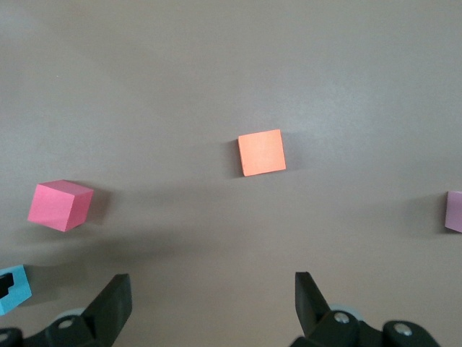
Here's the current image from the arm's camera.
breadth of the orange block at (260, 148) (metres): 0.062
